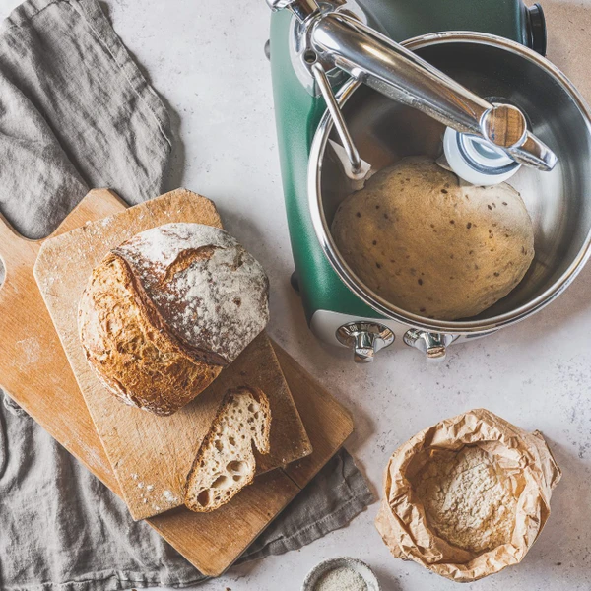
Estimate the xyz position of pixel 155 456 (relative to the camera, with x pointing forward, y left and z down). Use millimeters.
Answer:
(970, 208, 239)

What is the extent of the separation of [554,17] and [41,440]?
1082 millimetres

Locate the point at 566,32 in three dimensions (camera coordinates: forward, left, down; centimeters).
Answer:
(107, -44, -43)

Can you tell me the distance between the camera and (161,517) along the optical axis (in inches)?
39.2

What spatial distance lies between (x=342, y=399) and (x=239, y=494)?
0.22 meters

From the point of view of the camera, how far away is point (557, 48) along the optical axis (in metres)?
1.07

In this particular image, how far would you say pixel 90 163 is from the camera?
1.08m

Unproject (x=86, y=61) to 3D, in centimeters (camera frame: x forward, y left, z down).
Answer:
(108, 35, -39)

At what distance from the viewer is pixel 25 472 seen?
1060 mm

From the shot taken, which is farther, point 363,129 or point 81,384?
point 81,384

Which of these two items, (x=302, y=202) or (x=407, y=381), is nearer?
(x=302, y=202)

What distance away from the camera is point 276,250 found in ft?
3.57

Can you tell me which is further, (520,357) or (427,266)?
(520,357)

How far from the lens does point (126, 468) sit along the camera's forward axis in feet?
3.18

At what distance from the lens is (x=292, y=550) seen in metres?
1.05

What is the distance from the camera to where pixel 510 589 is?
3.42ft

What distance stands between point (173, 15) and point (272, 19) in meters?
0.27

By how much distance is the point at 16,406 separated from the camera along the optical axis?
1.04 metres

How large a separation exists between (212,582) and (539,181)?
79 centimetres

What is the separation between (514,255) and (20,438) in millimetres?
805

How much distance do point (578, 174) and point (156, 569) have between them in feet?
2.80
